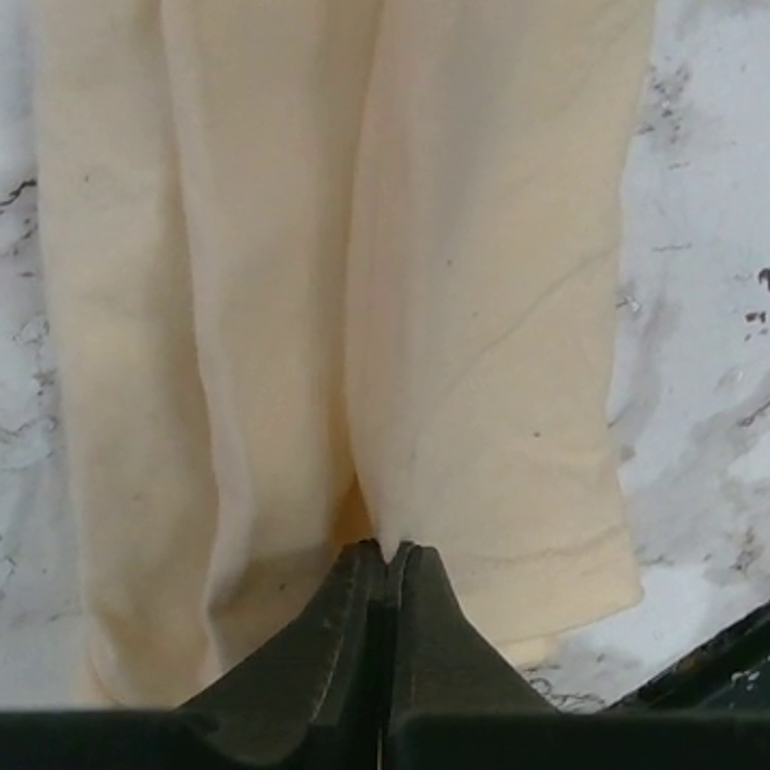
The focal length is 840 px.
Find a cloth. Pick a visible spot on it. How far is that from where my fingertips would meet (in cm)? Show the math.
Where the fingertips would meet: pixel (393, 565), depth ~ 14.9 cm
Cloth: pixel (331, 153), depth ~ 12.4 cm
Ahead = object depth - fingertip depth = 12.4 - 14.9 = -2.5 cm
Right of the fingertips ~ -0.8 cm
Down from the fingertips ~ -6.4 cm
Total distance = sqrt(ahead**2 + right**2 + down**2) = sqrt((-2.5)**2 + (-0.8)**2 + (-6.4)**2) = 6.9 cm
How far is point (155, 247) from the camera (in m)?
0.125
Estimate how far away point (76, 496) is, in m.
0.142
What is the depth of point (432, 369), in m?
0.139
